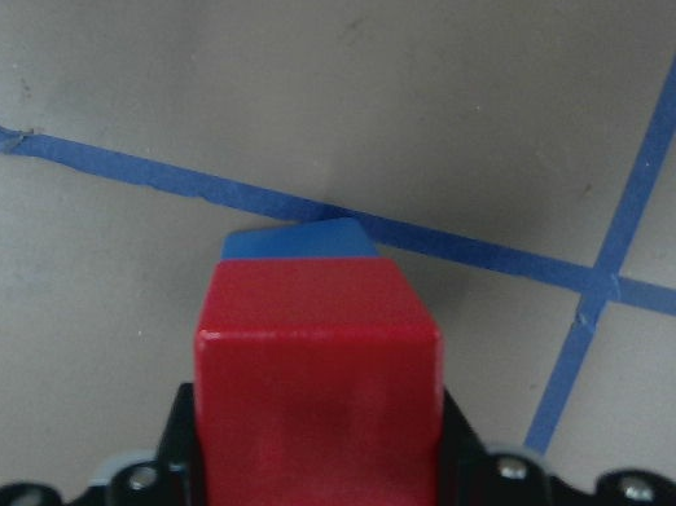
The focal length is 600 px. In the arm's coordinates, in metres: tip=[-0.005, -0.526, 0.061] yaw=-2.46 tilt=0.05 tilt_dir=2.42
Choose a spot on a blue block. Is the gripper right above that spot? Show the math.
Blue block: at (341, 236)
Where the gripper would land: (308, 413)
Error right in the picture ≈ 0.014 m
Error up in the picture ≈ 0.038 m
Picture right, in the arm's axes = (cos(yaw), sin(yaw)) = (cos(-2.46), sin(-2.46)) = (-0.777, -0.630)
Picture up, in the arm's axes = (-sin(yaw), cos(yaw)) = (0.630, -0.777)
Move = error right * picture right + error up * picture up = 0.014 * (-0.777, -0.630) + 0.038 * (0.630, -0.777) = (0.013, -0.038) m
Target = tip + move = (-0.005, -0.526) + (0.013, -0.038) = (0.008, -0.564) m
Distance to move = sqrt(0.013^2 + (-0.038)^2) = 0.040 m
Lined up (within 0.02 m)? 0.040 >= 0.02, so no
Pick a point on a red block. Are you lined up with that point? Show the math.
Red block: at (320, 351)
Where the gripper would land: (308, 413)
Error right in the picture ≈ 0.000 m
Error up in the picture ≈ 0.032 m
Picture right, in the arm's axes = (cos(yaw), sin(yaw)) = (cos(-2.46), sin(-2.46)) = (-0.777, -0.630)
Picture up, in the arm's axes = (-sin(yaw), cos(yaw)) = (0.630, -0.777)
Move = error right * picture right + error up * picture up = 0.000 * (-0.777, -0.630) + 0.032 * (0.630, -0.777) = (0.020, -0.025) m
Target = tip + move = (-0.005, -0.526) + (0.020, -0.025) = (0.015, -0.551) m
Distance to move = sqrt(0.020^2 + (-0.025)^2) = 0.032 m
Lined up (within 0.02 m)? 0.032 >= 0.02, so no
